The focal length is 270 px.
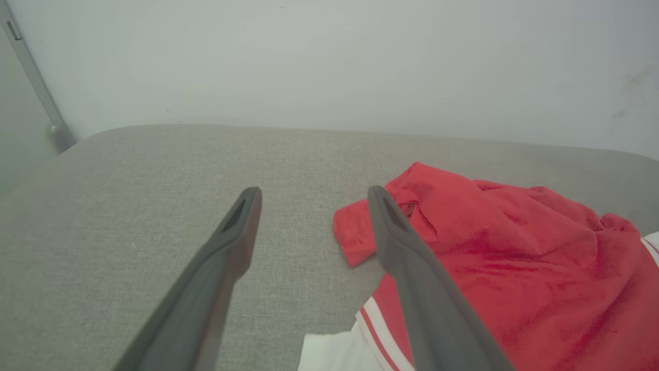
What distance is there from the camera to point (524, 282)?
0.731ft

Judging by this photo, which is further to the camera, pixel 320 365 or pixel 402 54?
pixel 402 54

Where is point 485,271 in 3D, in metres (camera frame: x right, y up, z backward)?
(0.128, -0.071, -0.225)

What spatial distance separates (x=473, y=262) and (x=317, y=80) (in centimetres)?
48.1

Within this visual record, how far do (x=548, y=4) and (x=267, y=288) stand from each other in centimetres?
71.4

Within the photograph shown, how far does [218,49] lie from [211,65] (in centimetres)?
4.0

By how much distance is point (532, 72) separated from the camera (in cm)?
58.4

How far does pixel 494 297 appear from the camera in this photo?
0.692ft

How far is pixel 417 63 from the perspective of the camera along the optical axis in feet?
1.851

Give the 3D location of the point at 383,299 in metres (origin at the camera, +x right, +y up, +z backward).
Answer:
(0.039, -0.083, -0.200)

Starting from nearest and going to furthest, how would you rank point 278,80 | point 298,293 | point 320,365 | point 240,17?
1. point 320,365
2. point 298,293
3. point 240,17
4. point 278,80

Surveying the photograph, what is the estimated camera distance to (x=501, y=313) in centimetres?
20.2

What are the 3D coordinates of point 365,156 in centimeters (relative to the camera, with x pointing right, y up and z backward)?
(5.0, 4.2, -38.4)

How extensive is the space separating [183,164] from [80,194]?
11.0 centimetres

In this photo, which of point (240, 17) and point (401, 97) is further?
point (401, 97)

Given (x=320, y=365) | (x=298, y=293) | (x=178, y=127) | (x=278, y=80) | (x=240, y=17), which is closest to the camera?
(x=320, y=365)

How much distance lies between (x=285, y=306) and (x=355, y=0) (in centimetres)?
53.0

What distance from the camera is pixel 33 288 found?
0.652 feet

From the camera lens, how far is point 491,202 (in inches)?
9.18

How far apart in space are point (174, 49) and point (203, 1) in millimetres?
118

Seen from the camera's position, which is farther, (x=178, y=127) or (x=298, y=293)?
(x=178, y=127)

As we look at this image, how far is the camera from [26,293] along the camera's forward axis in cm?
19.5

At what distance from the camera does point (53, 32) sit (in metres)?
0.496
